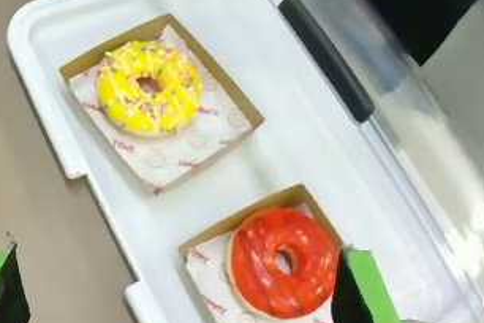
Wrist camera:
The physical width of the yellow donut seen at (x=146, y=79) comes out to 9 centimetres.
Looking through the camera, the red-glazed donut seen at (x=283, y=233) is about 45 centimetres away.
